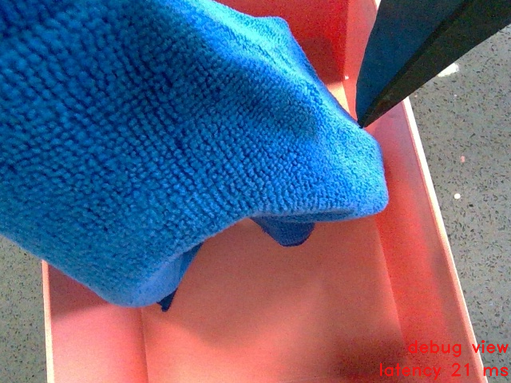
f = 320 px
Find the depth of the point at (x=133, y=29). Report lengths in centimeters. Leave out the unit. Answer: 6.3
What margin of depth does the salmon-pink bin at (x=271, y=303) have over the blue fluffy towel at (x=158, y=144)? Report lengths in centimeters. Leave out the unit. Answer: 18.6
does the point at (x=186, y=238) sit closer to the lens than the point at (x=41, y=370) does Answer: Yes.
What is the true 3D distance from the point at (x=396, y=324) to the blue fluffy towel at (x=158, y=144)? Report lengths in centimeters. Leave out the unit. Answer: 25.1
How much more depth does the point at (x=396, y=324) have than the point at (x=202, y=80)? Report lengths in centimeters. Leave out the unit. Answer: 18.0
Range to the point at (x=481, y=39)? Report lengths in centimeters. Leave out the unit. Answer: 6.2
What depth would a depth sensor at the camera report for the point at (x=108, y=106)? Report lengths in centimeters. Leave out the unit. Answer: 6.4
